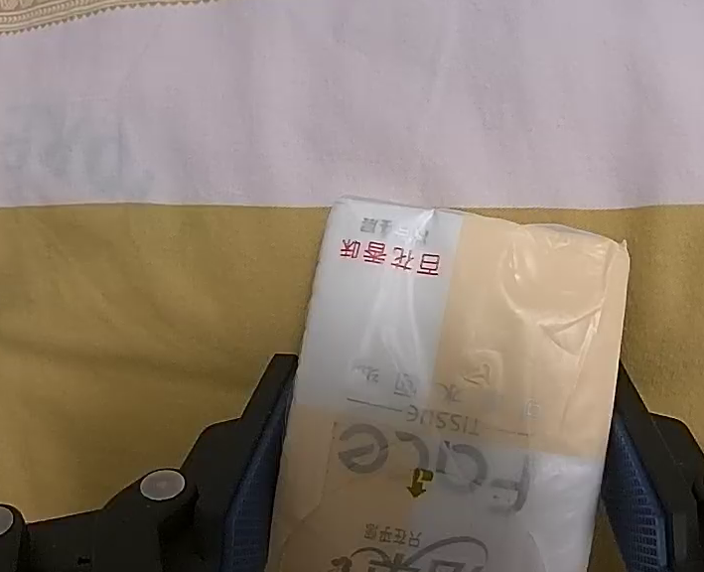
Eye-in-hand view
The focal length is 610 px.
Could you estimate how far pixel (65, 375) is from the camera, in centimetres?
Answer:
15.8 centimetres
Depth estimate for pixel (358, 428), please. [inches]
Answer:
3.9 inches
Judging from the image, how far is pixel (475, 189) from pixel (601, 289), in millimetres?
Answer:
55 millimetres
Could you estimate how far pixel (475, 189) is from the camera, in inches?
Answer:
5.7 inches
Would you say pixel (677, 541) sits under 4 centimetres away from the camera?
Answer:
nope
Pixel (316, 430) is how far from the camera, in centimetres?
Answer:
9.9 centimetres
